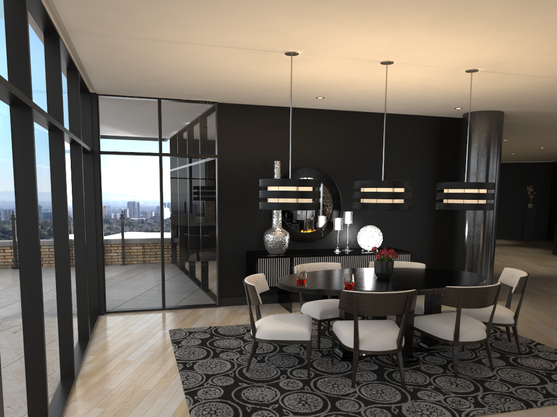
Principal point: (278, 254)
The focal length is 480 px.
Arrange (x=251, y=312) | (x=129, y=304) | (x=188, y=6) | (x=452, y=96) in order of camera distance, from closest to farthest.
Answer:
(x=188, y=6)
(x=251, y=312)
(x=452, y=96)
(x=129, y=304)

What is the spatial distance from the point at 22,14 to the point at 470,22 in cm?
280

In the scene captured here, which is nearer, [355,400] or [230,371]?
[355,400]

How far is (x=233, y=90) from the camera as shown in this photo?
5583 mm

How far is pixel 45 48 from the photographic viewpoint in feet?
11.1

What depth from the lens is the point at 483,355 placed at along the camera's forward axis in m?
4.65

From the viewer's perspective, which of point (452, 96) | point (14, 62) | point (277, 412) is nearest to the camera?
point (14, 62)

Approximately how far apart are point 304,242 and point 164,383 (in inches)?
135

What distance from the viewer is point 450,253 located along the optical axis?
7.58 metres

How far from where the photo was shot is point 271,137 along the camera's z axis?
6.54m

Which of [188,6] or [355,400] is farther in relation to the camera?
[355,400]

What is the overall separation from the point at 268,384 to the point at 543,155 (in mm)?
13152

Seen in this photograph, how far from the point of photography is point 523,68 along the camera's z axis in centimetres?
447

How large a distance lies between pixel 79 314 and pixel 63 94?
2.05 m

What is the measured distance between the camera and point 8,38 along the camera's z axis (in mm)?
2428

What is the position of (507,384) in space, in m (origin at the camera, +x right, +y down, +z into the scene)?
(1.88, 1.07, 3.93)

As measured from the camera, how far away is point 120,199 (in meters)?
6.08

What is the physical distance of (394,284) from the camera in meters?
4.24

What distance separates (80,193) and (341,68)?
283 centimetres

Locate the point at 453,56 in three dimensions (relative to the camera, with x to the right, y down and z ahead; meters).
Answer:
(1.50, -1.70, 4.11)

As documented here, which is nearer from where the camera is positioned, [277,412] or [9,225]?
[9,225]

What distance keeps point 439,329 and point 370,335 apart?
708 mm

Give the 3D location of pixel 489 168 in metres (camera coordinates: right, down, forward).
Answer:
(2.99, -1.22, 6.78)
